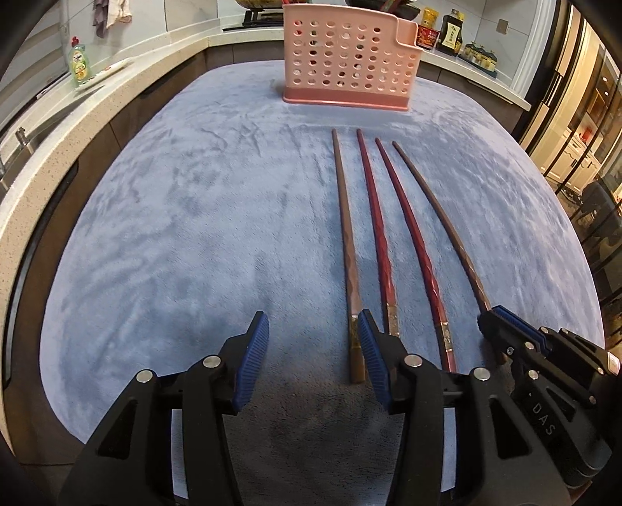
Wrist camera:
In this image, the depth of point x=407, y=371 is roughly 0.070 meters.
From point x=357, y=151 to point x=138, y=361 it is 0.255 meters.
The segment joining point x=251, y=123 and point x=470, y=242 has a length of 0.259 meters.
